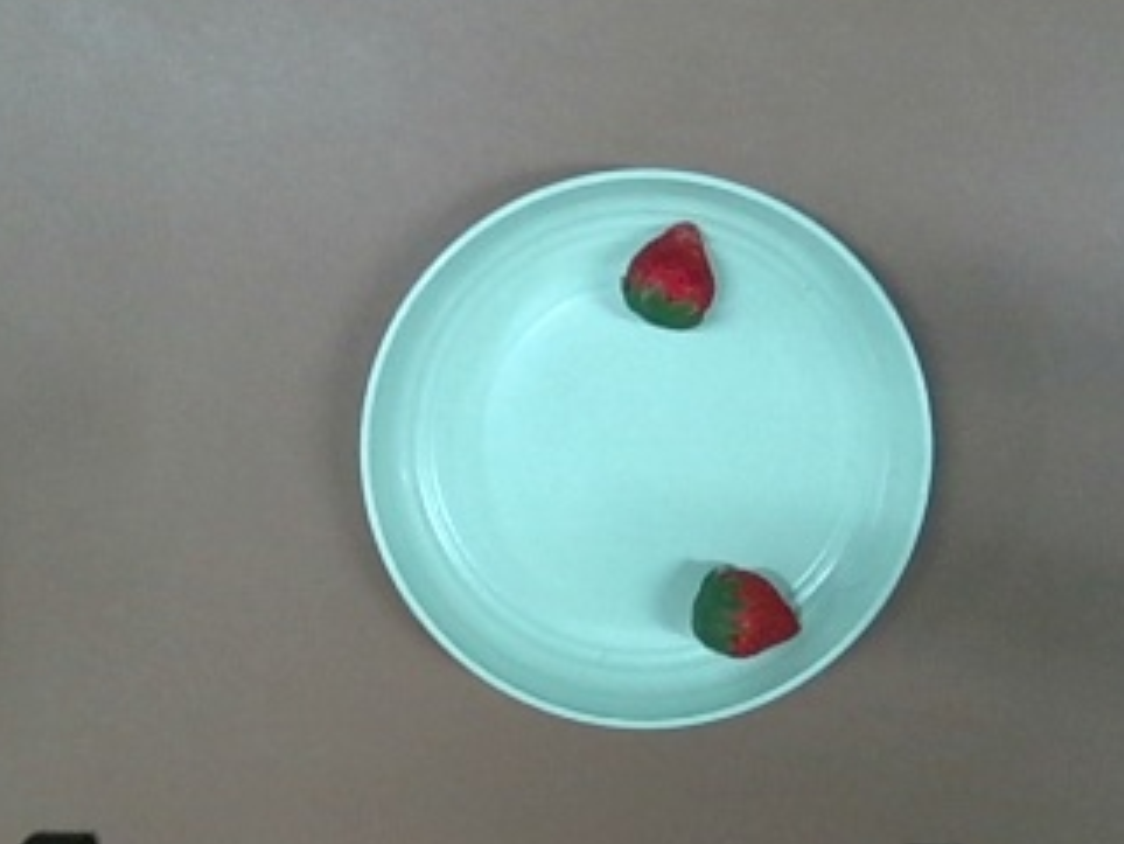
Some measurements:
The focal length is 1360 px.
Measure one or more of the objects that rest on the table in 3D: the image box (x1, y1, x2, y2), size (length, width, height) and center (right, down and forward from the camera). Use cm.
- light blue plate: [361, 168, 931, 728]; [19.4, 19.4, 2.0]; [3.0, 1.1, 48.8] cm

